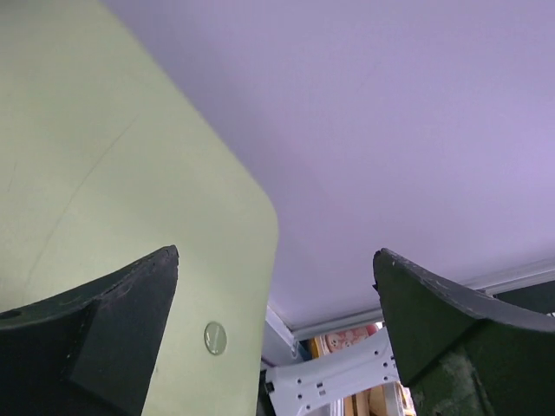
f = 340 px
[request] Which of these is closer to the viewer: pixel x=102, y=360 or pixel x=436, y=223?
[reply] Pixel x=102, y=360.
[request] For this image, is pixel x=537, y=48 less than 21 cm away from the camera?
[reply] No.
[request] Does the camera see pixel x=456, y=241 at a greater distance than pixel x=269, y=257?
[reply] Yes.
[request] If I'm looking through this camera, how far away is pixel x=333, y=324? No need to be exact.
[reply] 83 cm.
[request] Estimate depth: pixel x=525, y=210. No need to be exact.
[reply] 61 cm.
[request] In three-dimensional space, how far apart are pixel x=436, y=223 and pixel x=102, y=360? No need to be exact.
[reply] 66 cm.
